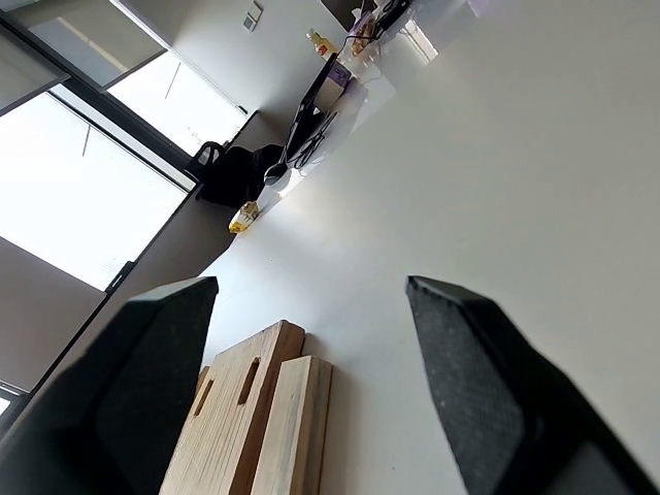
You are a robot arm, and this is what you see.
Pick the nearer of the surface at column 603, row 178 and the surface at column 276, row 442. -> the surface at column 603, row 178
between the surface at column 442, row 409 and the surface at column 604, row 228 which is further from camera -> the surface at column 604, row 228
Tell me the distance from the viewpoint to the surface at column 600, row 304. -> 11.5 centimeters
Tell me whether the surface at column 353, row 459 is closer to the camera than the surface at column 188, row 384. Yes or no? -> no
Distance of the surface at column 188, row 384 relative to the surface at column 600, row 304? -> 14.2 centimeters
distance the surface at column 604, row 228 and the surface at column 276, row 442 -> 19.4 centimeters
